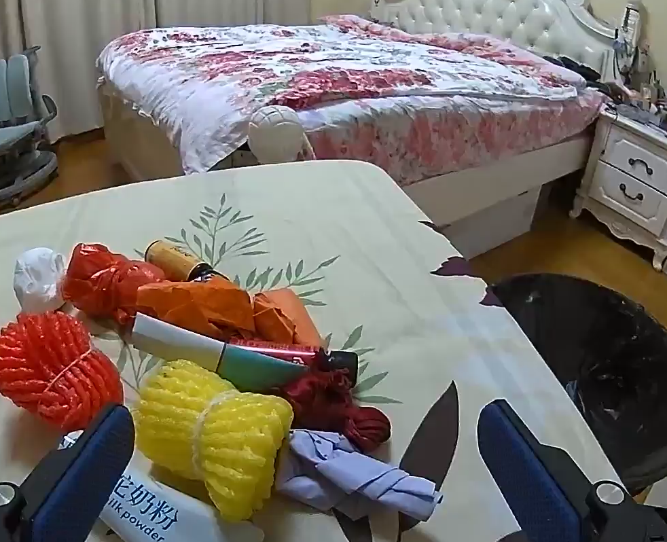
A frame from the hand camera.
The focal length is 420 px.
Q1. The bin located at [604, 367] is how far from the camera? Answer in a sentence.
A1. The bin located at [604, 367] lies at roughly 42 centimeters from the camera.

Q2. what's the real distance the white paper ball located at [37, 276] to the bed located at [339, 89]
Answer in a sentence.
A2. The white paper ball located at [37, 276] and the bed located at [339, 89] sit about 69 centimeters from each other.

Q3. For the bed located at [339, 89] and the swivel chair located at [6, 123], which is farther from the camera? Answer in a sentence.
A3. Between the swivel chair located at [6, 123] and the bed located at [339, 89], the one that lies farther from the camera is the swivel chair.

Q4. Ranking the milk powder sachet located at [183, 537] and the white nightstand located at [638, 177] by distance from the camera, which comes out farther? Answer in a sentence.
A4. Checking the milk powder sachet located at [183, 537] against the white nightstand located at [638, 177], the farther from the camera turns out to be the white nightstand.

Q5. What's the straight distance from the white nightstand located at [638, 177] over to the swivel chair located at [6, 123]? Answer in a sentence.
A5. A string stretched from the white nightstand located at [638, 177] to the swivel chair located at [6, 123] would measure 325 centimeters.

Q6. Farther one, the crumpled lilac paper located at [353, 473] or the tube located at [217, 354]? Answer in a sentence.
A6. Between the crumpled lilac paper located at [353, 473] and the tube located at [217, 354], the more distant from the lens is the tube.

